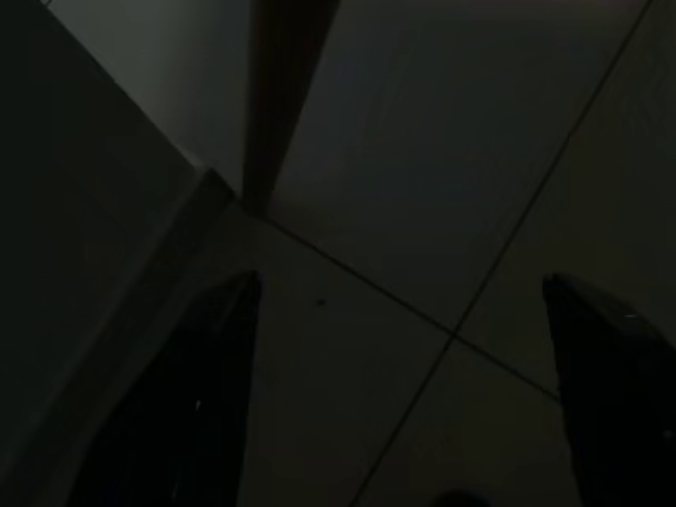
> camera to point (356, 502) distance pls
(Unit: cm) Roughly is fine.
I'd estimate 66 cm.
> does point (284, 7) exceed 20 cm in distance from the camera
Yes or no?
Yes.
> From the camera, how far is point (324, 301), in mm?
Approximately 700 mm.
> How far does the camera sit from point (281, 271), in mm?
I'd estimate 708 mm.
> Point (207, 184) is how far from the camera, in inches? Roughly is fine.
It's about 26 in away.
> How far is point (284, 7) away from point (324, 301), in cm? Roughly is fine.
40 cm or so.
